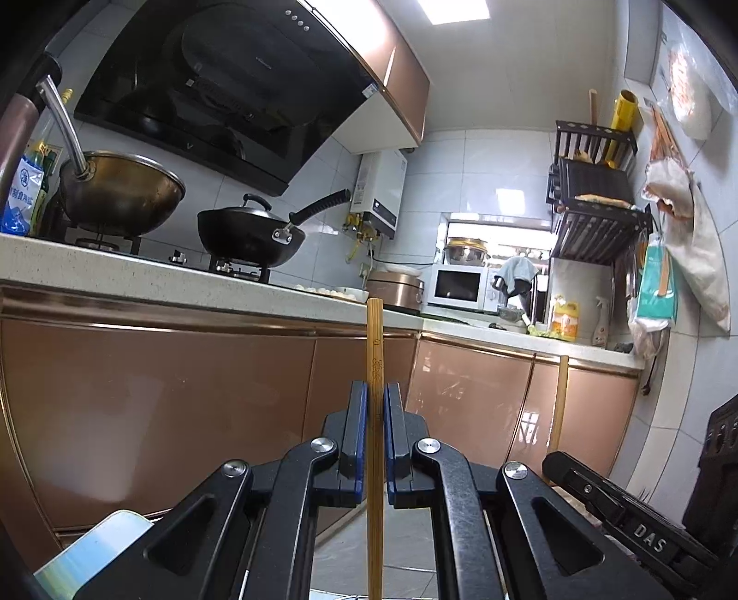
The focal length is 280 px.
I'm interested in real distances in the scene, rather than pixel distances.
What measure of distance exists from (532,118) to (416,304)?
1439 mm

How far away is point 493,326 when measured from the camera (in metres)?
1.391

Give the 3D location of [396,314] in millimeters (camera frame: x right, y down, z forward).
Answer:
(68, -2, 866)

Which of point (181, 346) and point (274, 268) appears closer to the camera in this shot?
point (181, 346)

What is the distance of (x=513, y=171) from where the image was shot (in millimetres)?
1450

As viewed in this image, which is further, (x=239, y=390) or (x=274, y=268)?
(x=274, y=268)

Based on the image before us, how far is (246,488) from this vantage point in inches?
2.39

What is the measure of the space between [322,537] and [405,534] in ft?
1.090

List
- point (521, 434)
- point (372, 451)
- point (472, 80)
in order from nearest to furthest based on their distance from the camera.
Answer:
point (372, 451) → point (521, 434) → point (472, 80)

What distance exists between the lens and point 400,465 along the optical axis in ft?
0.243

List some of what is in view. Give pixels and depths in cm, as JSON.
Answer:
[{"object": "upright bamboo chopstick", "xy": [375, 351], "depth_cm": 12.7}]

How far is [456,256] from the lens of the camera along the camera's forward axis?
1.607 meters

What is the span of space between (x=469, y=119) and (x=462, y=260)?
0.997 m

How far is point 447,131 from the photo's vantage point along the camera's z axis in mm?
1669

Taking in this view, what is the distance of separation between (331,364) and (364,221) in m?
1.033

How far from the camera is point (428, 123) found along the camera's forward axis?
165.8 centimetres

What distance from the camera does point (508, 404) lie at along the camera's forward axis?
0.898 m

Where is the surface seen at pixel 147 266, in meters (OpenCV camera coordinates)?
(-0.265, -0.057, 0.250)
